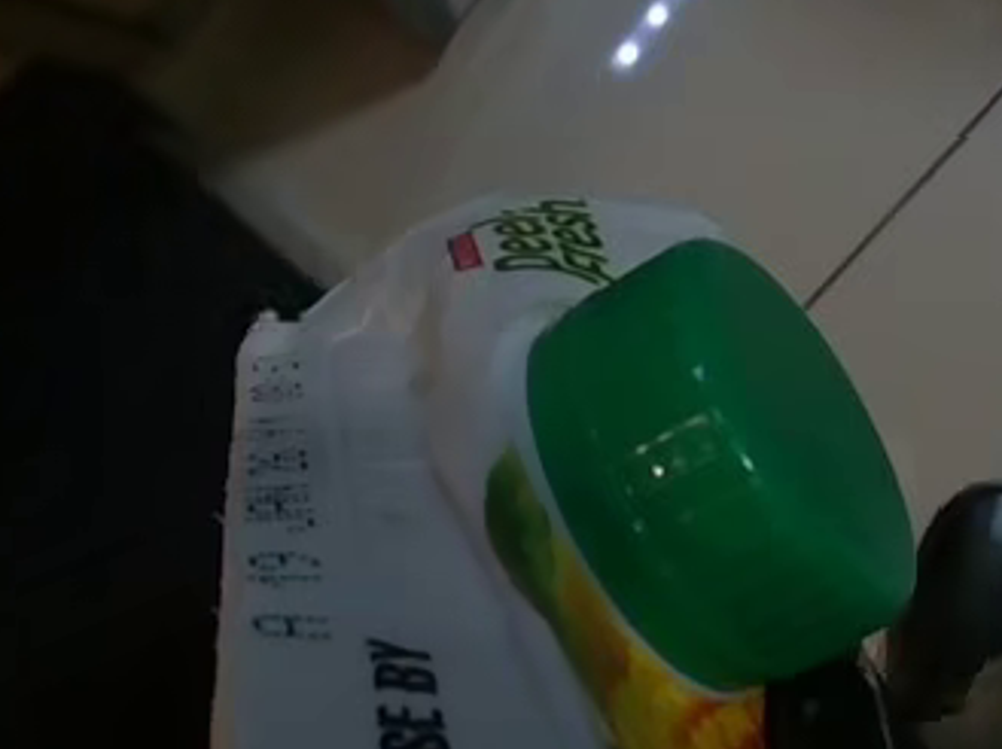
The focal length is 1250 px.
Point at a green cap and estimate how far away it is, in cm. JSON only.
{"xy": [711, 455], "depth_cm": 6.9}
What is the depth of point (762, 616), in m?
0.072
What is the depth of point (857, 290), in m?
0.655
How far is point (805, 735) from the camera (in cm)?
7.4
